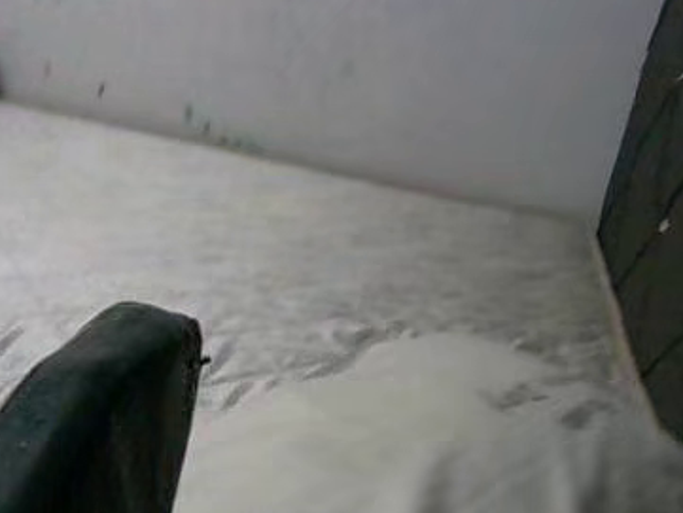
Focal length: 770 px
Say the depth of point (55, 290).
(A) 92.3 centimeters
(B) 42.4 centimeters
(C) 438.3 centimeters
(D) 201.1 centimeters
A
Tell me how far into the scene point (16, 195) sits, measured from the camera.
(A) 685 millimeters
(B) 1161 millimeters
B
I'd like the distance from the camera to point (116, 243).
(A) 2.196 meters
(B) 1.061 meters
B
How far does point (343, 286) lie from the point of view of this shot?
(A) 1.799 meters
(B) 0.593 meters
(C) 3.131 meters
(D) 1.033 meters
D
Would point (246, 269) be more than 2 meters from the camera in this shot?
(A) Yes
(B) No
B
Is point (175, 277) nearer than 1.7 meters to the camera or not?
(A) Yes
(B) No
A
